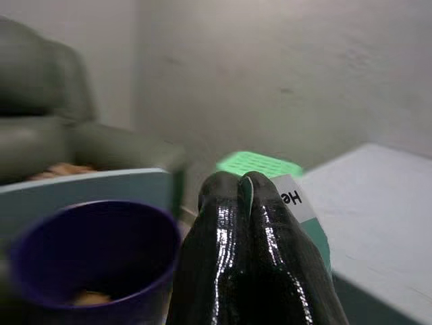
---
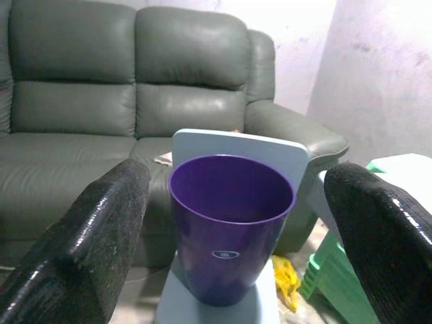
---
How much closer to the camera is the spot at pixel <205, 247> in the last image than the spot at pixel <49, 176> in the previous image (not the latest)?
36.0 centimeters

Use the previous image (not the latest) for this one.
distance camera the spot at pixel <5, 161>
approx. 91.6 centimeters

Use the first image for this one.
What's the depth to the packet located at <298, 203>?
approx. 11.3 centimeters

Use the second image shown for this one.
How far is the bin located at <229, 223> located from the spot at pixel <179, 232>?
approx. 15.2 centimeters

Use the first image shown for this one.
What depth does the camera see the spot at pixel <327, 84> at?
approx. 98.6 centimeters

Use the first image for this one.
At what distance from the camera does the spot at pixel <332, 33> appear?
approx. 95.0 centimeters

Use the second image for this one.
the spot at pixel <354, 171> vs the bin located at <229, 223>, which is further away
the bin located at <229, 223>

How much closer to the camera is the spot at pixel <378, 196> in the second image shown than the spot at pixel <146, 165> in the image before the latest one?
83.2 centimeters

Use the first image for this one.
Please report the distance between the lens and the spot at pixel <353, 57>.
approx. 93.0 centimeters

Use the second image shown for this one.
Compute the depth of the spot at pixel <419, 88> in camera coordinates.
approx. 100.8 centimeters

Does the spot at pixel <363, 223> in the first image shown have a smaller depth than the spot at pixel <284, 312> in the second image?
yes

